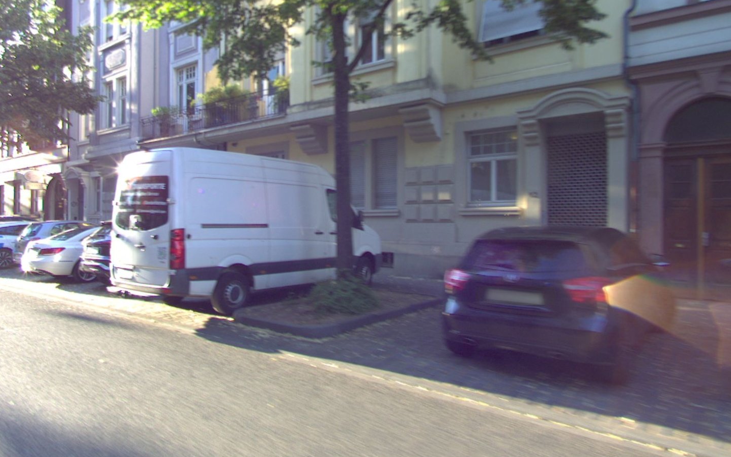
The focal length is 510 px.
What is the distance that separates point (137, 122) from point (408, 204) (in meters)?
12.4

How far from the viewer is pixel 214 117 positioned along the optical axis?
1710 centimetres

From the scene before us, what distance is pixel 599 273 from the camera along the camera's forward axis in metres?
4.75

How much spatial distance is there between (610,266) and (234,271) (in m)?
5.56

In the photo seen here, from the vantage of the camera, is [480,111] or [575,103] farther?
[480,111]

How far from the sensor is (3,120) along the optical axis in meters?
16.6

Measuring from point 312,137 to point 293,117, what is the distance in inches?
29.7

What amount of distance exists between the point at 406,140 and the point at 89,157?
51.9ft

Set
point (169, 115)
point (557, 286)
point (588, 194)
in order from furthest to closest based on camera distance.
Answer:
point (169, 115), point (588, 194), point (557, 286)

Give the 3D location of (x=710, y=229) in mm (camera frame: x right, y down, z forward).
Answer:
(6257, -4, 10067)

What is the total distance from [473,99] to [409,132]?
1.87 meters

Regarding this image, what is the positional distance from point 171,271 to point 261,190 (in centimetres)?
212

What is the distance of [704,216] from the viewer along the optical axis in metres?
10.1

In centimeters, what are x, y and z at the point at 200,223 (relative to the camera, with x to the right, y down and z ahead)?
(-247, -6, 742)

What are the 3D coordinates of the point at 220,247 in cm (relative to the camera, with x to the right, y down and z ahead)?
(-225, 29, 769)

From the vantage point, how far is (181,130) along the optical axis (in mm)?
19320

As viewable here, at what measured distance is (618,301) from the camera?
4.69m

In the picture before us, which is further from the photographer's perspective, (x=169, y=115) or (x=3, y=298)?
(x=169, y=115)

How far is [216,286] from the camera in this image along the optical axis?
760 cm

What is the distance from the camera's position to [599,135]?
11.1 meters

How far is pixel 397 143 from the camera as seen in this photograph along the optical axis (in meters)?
13.8

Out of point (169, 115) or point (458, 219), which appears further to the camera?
point (169, 115)

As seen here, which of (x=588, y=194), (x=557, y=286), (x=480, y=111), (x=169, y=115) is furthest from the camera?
(x=169, y=115)
